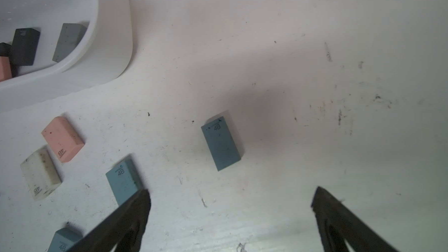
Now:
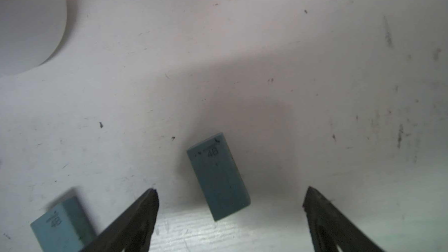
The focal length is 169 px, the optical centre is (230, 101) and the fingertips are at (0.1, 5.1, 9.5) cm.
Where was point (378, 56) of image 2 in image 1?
[322, 66]
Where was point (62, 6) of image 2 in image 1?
[131, 44]
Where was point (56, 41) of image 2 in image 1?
[125, 64]
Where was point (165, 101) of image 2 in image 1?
[188, 98]
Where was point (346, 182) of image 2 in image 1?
[305, 148]
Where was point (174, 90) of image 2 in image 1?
[193, 91]
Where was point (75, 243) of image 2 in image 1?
[132, 185]
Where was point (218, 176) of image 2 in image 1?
[220, 142]
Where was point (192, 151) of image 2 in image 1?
[204, 127]
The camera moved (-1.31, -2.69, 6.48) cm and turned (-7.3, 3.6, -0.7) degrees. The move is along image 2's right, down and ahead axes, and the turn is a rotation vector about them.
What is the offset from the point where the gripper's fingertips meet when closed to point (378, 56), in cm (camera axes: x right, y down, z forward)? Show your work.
Same point in image 1: (322, 66)
Lens distortion: small
Corrected for the turn = (322, 66) rotated by (7.3, -3.6, 0.7) degrees = (312, 45)
Disparity in x = 312 - 378 = -66 px
Pixels from centre = 312 - 230 = 82 px
Depth = (focal length * move right - pixels from centre * move ahead) / disparity = (169 * (-1.31) - 82 * 6.48) / (-66) = (-221.39 - 531.36) / (-66) = -752.75 / (-66) = 11.4 cm
Right of the camera = (x - centre x) * depth / focal length = (378 - 230) * 11.4 / 169 = 10.0 cm
Down from the camera = (y - centre y) * depth / focal length = (56 - 101) * 11.4 / 169 = -3.0 cm
Offset = (right, down, depth) - fingertips = (10.0, -3.0, 11.4) - (0.1, 5.1, 9.5) = (9.9, -8.1, 1.9) cm
If I closed now, would that point be between the fingertips? no
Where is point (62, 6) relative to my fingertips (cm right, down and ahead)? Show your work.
Same point in image 1: (131, 44)
Lens distortion: small
Corrected for the turn = (131, 44) rotated by (7.3, -3.6, 0.7) degrees = (111, 14)
Disparity in x = 111 - 62 = 49 px
Pixels from centre = 111 - 230 = -119 px
Depth = (focal length * move right - pixels from centre * move ahead) / disparity = (169 * (-1.31) - (-119) * 6.48) / 49 = (-221.39 - (-771.12)) / 49 = 549.73 / 49 = 11.2 cm
Right of the camera ≈ -11.2 cm
Down from the camera ≈ -5.9 cm
Offset = (right, down, depth) - fingertips = (-11.2, -5.9, 11.2) - (0.1, 5.1, 9.5) = (-11.3, -11.0, 1.7) cm
If I closed now, would that point be between the fingertips? no
